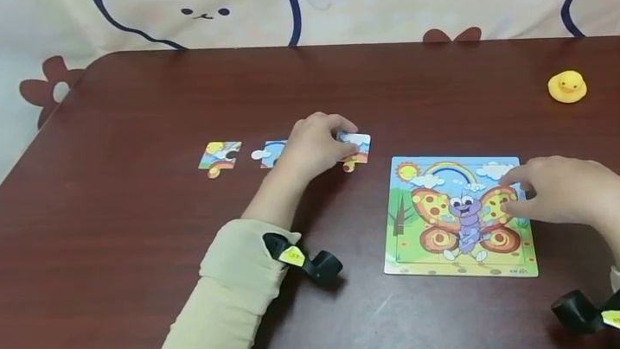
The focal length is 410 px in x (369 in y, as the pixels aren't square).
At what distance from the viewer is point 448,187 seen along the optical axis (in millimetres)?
441

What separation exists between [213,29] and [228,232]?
36.5 cm

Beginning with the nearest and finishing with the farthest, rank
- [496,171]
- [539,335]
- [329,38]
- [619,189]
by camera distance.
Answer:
[619,189], [539,335], [496,171], [329,38]

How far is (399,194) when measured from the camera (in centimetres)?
44.9

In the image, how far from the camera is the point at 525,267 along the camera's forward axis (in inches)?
14.84

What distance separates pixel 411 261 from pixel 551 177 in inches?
6.55

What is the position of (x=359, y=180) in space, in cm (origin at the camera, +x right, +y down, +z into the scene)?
(5.5, 0.8, 47.2)

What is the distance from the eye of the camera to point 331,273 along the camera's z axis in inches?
15.07

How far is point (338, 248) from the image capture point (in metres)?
0.434

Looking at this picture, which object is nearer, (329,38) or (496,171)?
(496,171)

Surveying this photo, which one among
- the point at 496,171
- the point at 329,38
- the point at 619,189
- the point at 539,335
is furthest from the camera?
the point at 329,38

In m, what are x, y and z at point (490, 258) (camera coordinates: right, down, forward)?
(0.173, 0.093, 0.388)

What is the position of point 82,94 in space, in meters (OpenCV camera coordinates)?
(-0.304, -0.125, 0.634)

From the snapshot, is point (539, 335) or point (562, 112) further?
point (562, 112)

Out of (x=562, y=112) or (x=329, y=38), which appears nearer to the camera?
(x=562, y=112)

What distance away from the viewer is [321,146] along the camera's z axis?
41.5 cm

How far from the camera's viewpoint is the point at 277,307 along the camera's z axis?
41.8 centimetres

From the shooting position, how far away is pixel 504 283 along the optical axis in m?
0.377

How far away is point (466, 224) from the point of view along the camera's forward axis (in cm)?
41.2

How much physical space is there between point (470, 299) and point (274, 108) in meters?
0.352

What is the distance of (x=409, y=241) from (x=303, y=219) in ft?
0.391

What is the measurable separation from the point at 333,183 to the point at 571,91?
0.316 metres

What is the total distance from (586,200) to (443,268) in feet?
0.538
